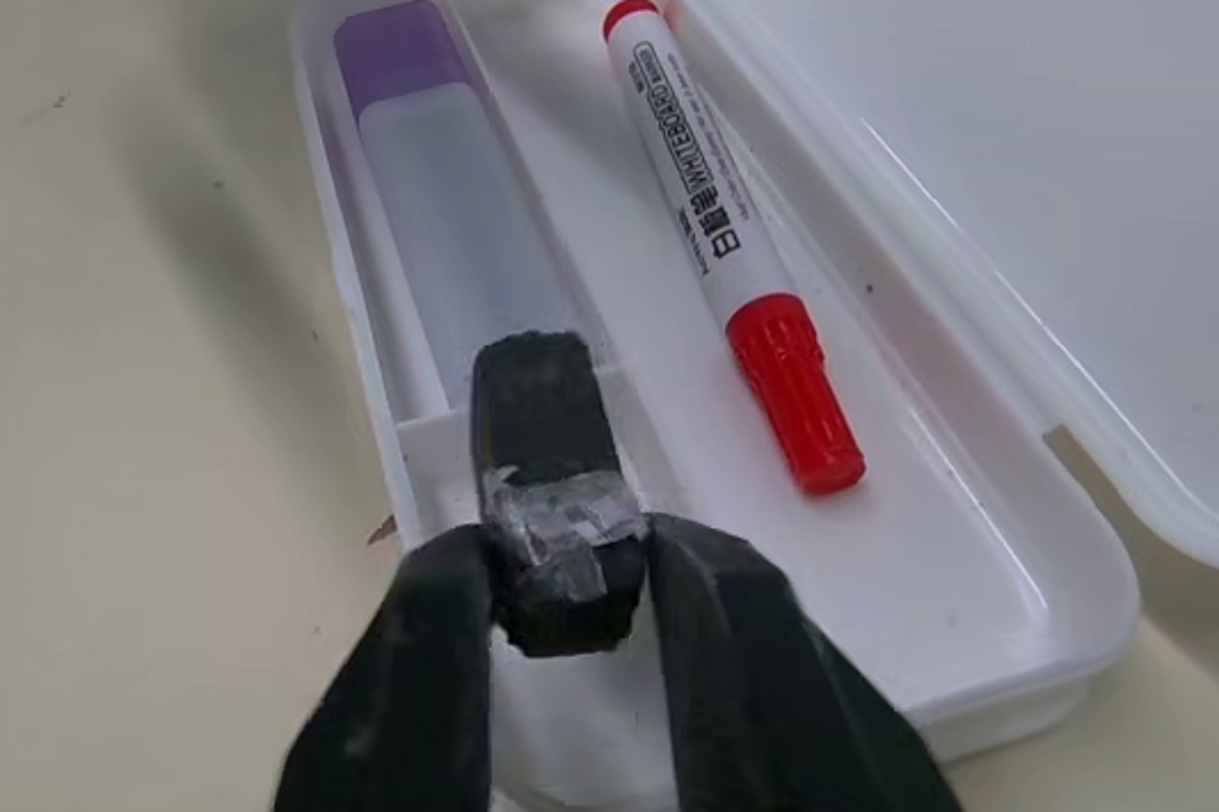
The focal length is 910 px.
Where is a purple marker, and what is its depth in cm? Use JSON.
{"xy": [479, 261], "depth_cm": 16.5}
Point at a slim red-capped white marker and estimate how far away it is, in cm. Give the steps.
Position in the image: (762, 316)
Edge pixels: (695, 263), (765, 229)
Size in the image = sqrt((765 - 695)^2 + (263 - 229)^2) = 78 px
Actual size: about 1.3 cm
Depth = focal length * actual size / size in the image = 910 * 1.3 / 78 = 15.2 cm
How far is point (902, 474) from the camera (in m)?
0.138
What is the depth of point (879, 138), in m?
0.159
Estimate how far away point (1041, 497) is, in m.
0.127
